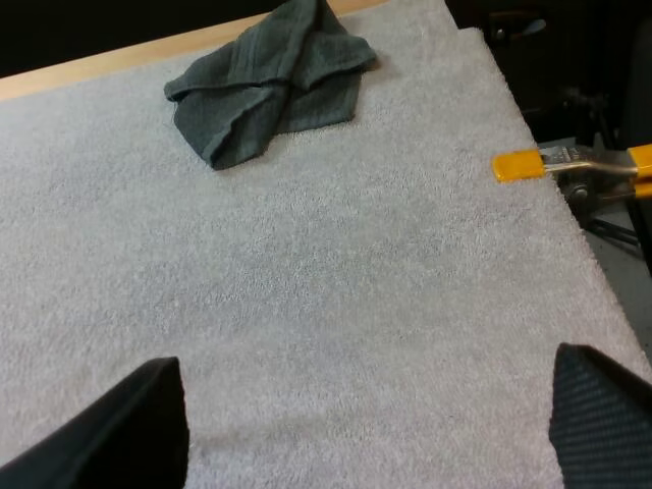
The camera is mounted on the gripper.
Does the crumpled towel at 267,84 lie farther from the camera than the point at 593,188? yes
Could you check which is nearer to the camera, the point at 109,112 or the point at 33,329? point at 33,329
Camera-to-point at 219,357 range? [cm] 40.6
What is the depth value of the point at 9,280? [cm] 49.5
